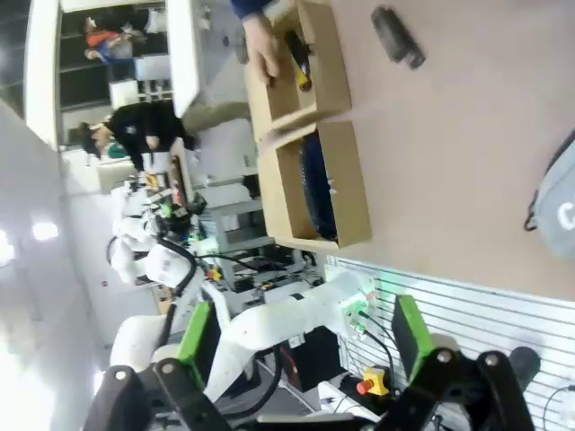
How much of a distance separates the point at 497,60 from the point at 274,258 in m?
2.363

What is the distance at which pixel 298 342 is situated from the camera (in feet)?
7.053

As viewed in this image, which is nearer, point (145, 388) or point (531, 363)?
point (145, 388)

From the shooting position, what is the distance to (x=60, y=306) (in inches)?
133.60

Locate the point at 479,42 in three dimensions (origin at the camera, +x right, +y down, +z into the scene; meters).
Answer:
(0.263, -0.246, 0.342)

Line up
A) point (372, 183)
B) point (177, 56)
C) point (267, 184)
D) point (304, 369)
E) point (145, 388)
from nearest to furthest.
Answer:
point (145, 388)
point (372, 183)
point (267, 184)
point (177, 56)
point (304, 369)

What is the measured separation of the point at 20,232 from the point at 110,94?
308.7 cm

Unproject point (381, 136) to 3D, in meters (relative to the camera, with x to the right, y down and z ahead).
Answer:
(0.170, -0.154, 0.558)

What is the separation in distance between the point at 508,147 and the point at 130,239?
1974 millimetres

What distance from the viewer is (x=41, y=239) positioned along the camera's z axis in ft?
10.834

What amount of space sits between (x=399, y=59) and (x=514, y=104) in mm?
183

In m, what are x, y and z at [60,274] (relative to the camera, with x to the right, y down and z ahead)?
(-3.243, 0.751, 3.787)

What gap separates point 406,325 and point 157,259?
34.63 inches

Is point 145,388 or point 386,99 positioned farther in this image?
point 386,99

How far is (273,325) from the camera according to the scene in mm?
774

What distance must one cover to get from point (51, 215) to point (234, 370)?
15.498 ft

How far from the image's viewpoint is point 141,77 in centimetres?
437.5

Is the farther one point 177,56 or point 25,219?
point 25,219

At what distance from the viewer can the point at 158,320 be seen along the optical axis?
816 millimetres

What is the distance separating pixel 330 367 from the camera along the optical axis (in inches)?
88.12

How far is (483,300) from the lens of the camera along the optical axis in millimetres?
566

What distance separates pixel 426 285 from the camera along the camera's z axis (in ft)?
2.311

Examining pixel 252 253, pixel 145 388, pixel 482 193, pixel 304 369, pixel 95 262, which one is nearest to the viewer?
pixel 145 388
